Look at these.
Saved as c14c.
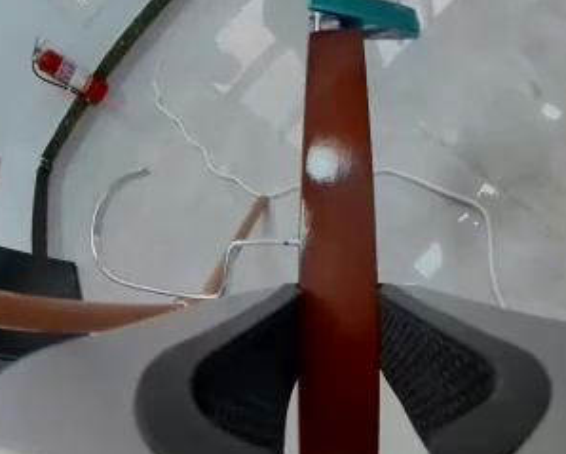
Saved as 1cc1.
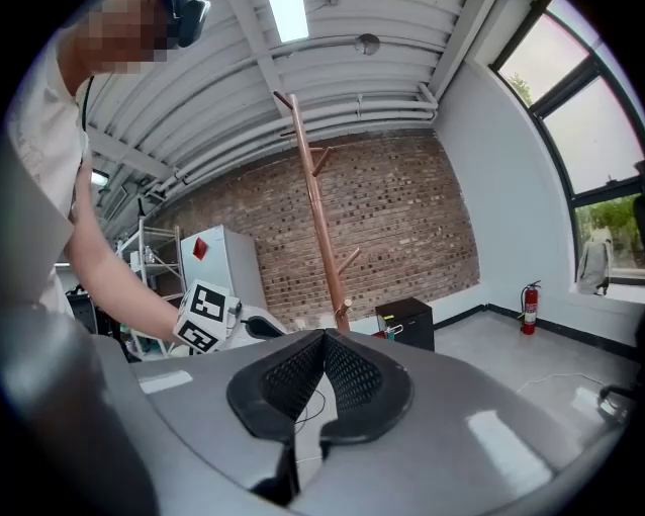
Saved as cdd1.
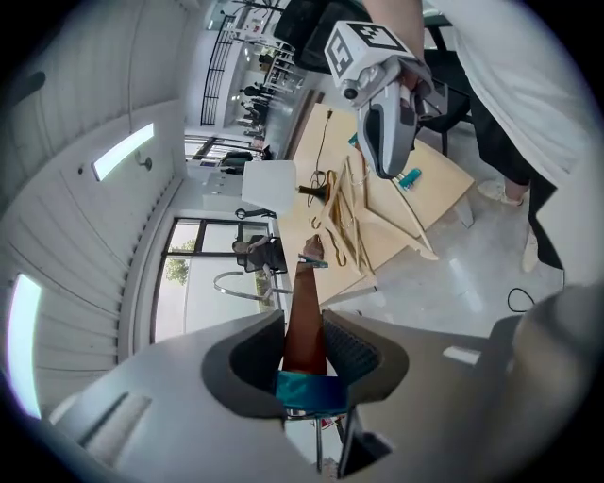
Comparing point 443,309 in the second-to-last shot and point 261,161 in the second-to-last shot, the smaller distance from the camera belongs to point 443,309 in the second-to-last shot.
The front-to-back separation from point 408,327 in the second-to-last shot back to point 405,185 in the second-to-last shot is 393 mm.
